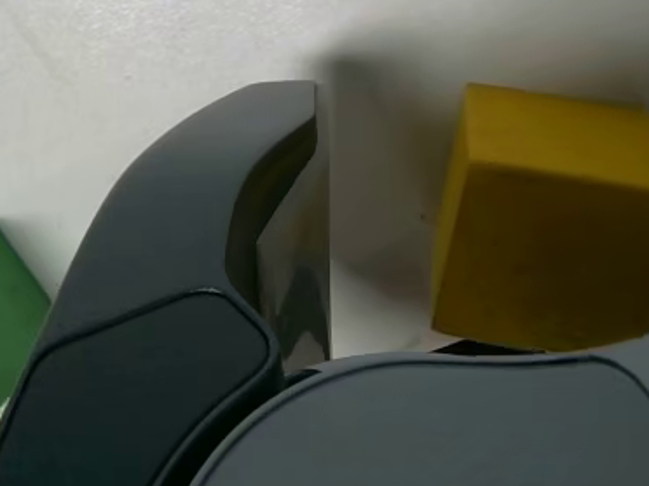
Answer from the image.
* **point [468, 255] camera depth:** 121 mm.
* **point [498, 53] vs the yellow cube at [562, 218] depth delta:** 32 mm.
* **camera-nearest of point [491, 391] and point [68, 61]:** Point [491, 391].
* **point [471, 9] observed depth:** 141 mm.
